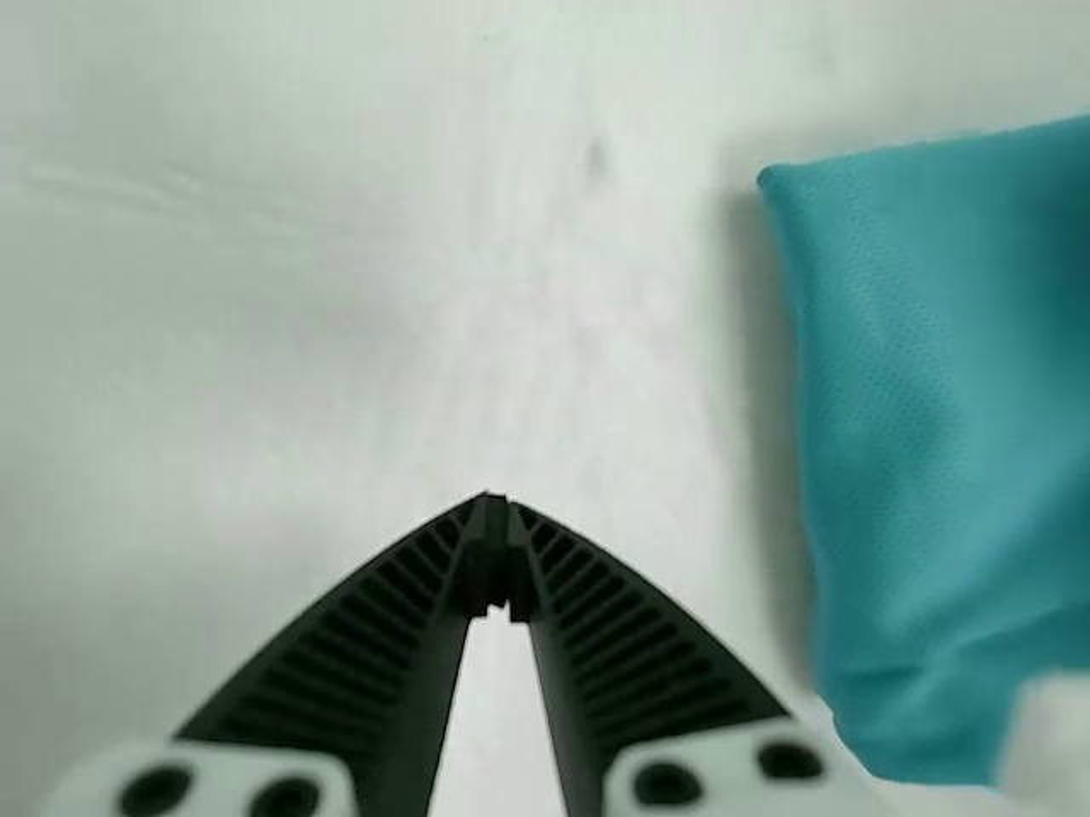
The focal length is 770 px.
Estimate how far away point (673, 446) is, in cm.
18.0
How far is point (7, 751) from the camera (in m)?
0.192
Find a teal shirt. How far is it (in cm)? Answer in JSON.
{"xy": [954, 424], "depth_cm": 17.0}
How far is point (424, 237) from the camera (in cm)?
17.8
